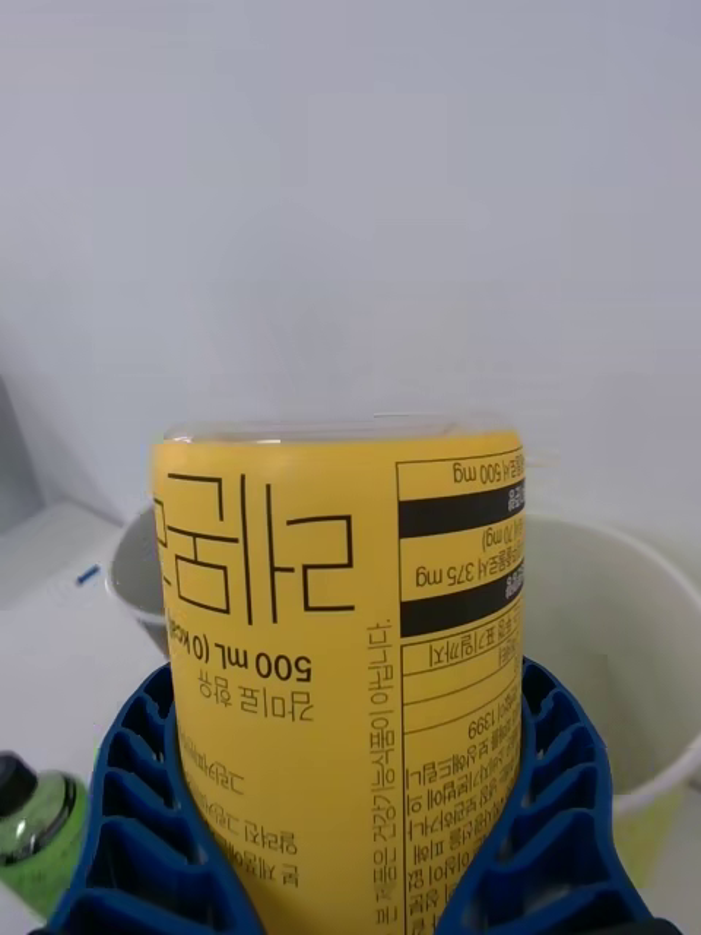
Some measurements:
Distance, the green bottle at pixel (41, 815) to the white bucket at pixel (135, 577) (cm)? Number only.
17.3
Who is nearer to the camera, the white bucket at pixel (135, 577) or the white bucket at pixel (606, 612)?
white bucket at pixel (606, 612)
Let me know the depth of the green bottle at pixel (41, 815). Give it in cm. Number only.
34.1
